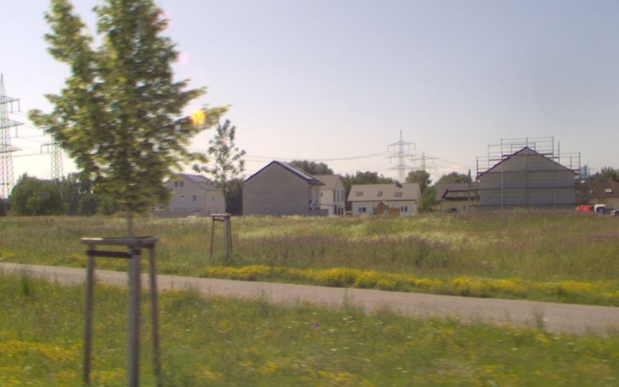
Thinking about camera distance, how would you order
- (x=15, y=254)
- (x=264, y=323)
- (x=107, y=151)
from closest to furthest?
(x=107, y=151) → (x=264, y=323) → (x=15, y=254)

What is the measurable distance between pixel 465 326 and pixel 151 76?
7.37m

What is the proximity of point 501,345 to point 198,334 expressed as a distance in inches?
186

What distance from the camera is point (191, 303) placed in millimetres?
13618

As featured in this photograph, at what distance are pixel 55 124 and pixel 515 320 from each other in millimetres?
8085

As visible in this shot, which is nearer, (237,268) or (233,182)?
(237,268)

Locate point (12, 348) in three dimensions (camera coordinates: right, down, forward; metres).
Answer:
(-4.33, 2.15, 9.24)

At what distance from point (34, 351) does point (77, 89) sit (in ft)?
12.4

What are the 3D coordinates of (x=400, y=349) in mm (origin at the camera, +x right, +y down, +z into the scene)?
(1305, 2184, 9603)

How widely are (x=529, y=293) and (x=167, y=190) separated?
41.3ft

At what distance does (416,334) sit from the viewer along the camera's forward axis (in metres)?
9.19

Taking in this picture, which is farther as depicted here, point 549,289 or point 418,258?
point 418,258

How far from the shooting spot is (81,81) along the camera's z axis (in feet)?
19.7

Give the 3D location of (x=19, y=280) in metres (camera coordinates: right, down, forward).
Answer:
(-7.65, 2.18, 16.80)

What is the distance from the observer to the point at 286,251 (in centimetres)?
2516

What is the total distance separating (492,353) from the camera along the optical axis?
891cm

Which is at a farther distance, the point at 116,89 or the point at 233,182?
the point at 233,182

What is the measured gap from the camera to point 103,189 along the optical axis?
21.4 ft

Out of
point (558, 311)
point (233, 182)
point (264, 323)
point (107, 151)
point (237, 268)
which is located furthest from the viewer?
point (233, 182)

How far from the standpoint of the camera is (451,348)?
9.99 meters

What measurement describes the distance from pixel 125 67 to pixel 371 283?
12.6 m

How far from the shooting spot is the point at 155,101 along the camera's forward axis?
640cm

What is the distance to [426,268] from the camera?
22376mm
